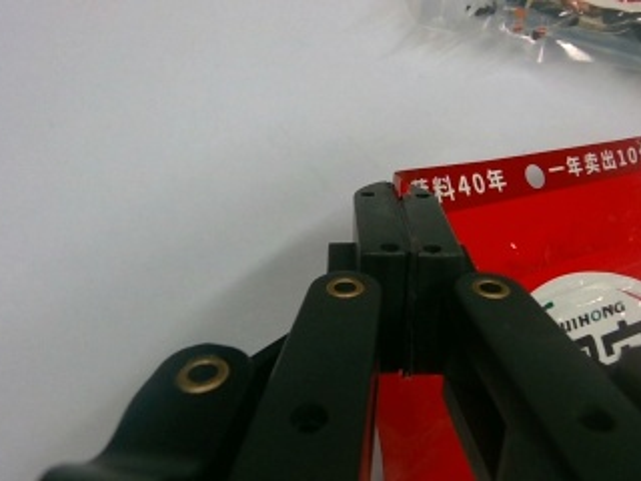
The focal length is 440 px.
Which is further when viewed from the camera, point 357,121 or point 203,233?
point 357,121

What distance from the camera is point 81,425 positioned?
12.1cm

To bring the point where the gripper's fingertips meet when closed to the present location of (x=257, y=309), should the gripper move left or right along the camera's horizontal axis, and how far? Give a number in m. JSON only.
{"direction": "left", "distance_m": 0.034}

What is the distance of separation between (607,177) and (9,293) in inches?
8.04

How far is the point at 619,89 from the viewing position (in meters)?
0.19

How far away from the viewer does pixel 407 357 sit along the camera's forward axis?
0.09 metres

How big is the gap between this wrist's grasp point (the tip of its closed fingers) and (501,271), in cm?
5.3

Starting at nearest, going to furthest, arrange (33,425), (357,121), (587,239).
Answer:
(33,425)
(587,239)
(357,121)

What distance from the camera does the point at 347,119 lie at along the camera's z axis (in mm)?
171

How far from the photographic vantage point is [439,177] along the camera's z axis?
14.6 cm

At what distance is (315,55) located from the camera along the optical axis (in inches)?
7.36

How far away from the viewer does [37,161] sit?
0.16 metres

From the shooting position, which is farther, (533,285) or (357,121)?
(357,121)

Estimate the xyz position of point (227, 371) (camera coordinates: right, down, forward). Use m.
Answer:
(-0.013, 0.018, 0.063)

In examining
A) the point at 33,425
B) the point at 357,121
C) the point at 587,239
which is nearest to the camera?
the point at 33,425

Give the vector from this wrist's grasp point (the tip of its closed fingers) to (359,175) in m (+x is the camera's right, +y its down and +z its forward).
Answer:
(-0.001, -0.019, 0.053)

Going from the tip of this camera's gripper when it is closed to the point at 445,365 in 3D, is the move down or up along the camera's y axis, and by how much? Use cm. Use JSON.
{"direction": "down", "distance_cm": 3.0}

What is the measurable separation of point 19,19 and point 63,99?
0.05 meters

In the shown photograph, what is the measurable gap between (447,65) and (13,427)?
0.20 meters

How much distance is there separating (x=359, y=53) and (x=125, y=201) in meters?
0.11

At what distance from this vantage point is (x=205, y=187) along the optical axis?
0.510 ft

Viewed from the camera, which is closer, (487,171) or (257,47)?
(487,171)

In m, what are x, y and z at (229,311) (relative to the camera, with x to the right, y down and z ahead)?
(-0.027, 0.022, 0.135)

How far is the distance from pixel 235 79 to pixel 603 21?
0.17m

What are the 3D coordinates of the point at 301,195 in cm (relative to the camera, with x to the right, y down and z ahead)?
(-0.6, -1.6, 15.5)

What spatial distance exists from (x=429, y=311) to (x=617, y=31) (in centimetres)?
18.2

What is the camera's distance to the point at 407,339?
0.09m
